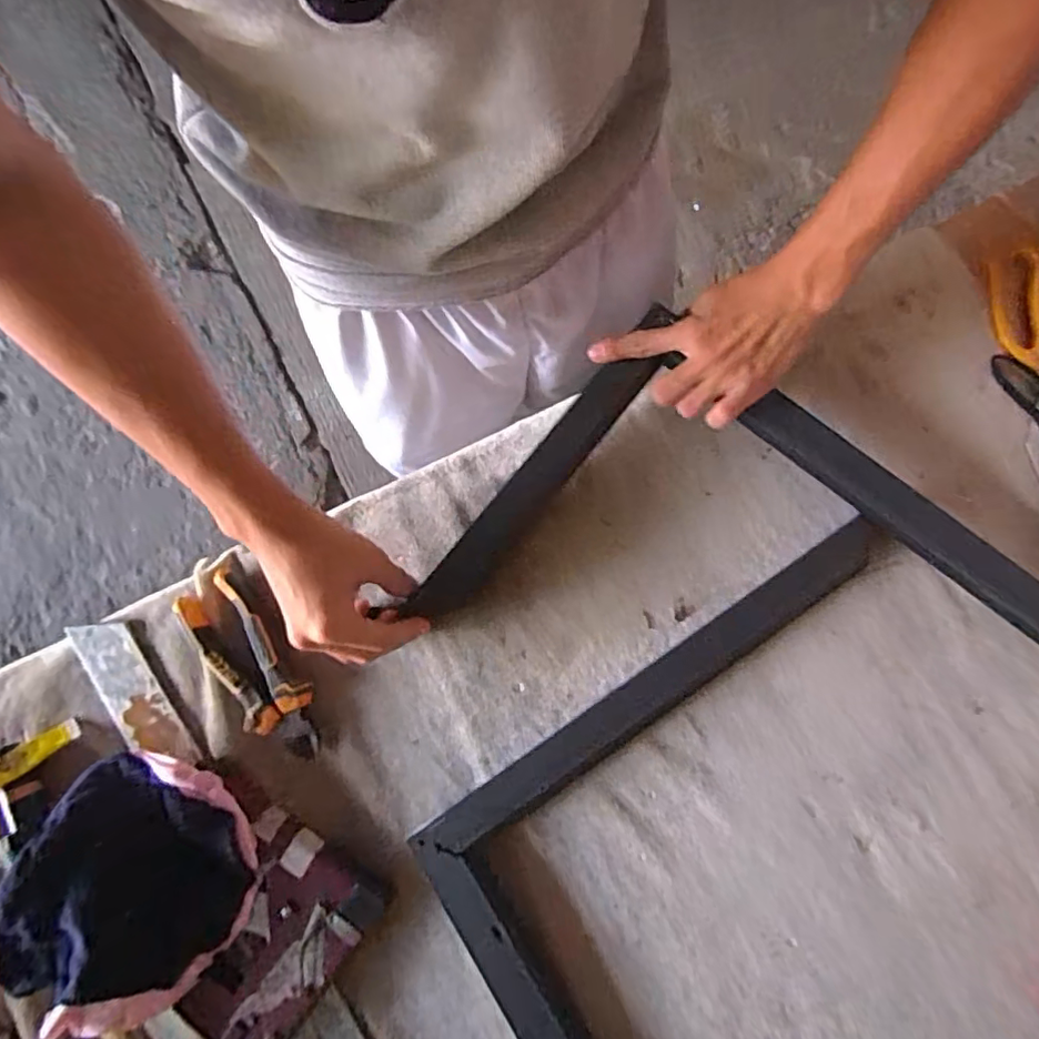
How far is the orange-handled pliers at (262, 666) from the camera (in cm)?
45.4
